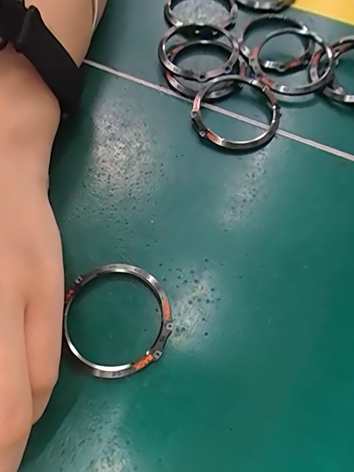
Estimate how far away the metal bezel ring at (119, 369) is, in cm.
14.6
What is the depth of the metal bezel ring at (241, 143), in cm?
18.9
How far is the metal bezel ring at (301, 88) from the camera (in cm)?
19.8
